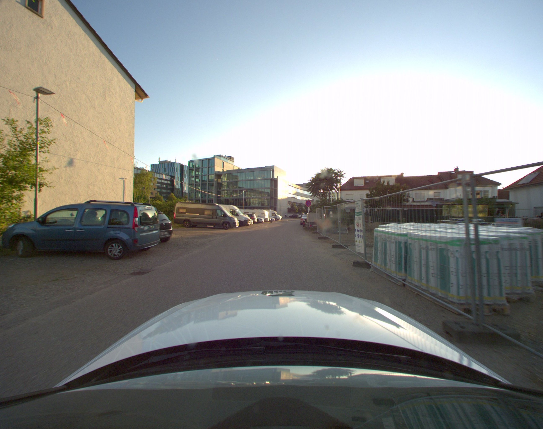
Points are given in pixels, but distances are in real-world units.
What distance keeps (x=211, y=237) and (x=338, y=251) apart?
8297 mm

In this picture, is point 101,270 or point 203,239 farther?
point 203,239

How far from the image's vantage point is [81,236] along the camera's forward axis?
6.34 meters

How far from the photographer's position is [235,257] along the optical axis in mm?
7120

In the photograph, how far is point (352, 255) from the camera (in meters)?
7.50

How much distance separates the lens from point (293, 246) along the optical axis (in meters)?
9.71

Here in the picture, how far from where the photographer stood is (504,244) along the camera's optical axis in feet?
11.7

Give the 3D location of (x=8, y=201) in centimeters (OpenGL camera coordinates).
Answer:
(-971, 42, -738)

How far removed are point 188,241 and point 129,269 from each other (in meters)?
5.08

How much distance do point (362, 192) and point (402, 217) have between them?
19934 mm

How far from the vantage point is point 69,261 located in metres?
6.04

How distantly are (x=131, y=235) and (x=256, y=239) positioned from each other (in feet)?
22.3

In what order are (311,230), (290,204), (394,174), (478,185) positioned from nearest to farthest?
(311,230), (478,185), (394,174), (290,204)

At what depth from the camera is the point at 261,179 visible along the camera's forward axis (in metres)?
77.6

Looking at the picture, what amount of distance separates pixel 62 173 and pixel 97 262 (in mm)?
7882

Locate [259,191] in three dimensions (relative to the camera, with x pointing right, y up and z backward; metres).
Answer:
(-6.28, 8.41, -78.27)

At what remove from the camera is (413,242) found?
393 cm

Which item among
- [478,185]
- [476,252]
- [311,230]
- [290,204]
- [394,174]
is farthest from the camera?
[290,204]

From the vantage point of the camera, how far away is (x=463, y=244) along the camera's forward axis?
123 inches

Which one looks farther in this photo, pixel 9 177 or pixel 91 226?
pixel 9 177

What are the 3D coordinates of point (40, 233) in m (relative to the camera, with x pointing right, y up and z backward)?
(-7.29, -0.63, -6.31)

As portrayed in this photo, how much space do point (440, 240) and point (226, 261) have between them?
5.55m

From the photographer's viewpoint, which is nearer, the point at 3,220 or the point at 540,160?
the point at 540,160
